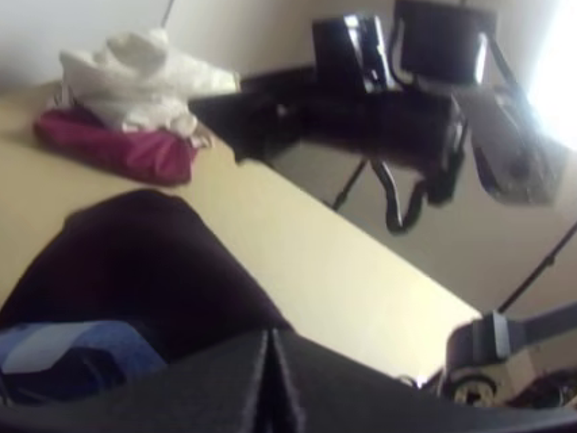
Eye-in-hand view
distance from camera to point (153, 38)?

58.9 cm

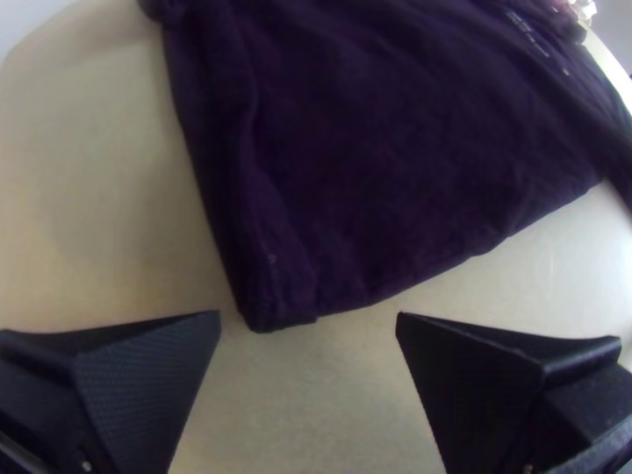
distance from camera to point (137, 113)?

17.4 cm

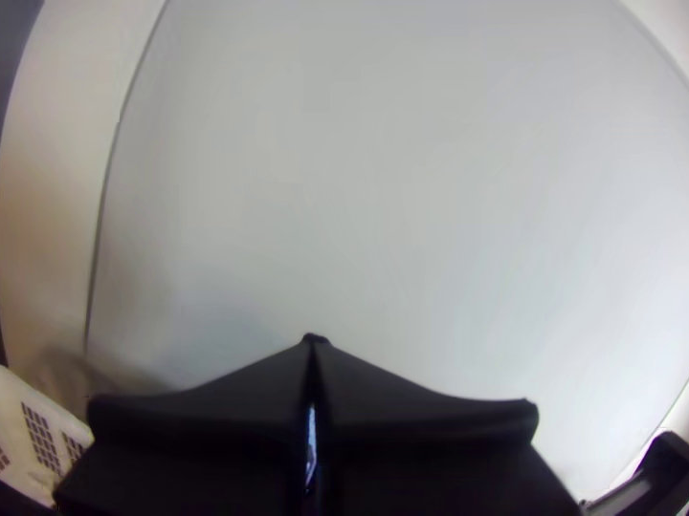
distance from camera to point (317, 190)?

52.7 cm

